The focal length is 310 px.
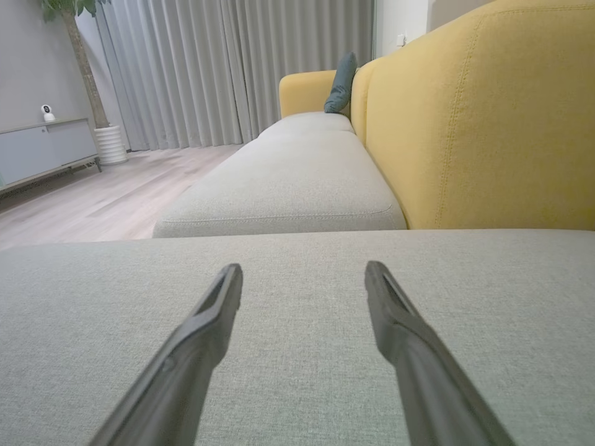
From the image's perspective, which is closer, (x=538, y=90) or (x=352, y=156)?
(x=538, y=90)

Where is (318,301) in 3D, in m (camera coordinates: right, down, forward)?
(0.019, 0.074, 0.281)

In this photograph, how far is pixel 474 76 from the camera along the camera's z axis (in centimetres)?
46.4

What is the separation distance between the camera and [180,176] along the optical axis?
8.212 feet

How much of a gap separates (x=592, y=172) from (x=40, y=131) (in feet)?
10.244

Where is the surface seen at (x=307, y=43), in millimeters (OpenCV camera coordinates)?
(102, -1915, 3405)

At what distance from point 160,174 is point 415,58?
7.795 ft

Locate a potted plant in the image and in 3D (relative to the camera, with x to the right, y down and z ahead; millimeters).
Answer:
(110, 142), at (-1905, -819, 3154)

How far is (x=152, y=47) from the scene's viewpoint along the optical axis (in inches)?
139.27

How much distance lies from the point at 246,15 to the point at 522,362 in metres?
3.948

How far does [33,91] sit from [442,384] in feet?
11.911

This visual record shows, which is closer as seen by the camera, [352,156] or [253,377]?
[253,377]

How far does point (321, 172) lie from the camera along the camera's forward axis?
0.790 metres

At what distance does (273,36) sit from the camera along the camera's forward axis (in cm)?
341.0

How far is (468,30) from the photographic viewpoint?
0.473 metres

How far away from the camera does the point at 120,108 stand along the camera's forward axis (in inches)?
150.24

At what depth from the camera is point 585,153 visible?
1.540 ft

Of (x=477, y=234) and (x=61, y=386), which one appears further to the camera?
(x=477, y=234)
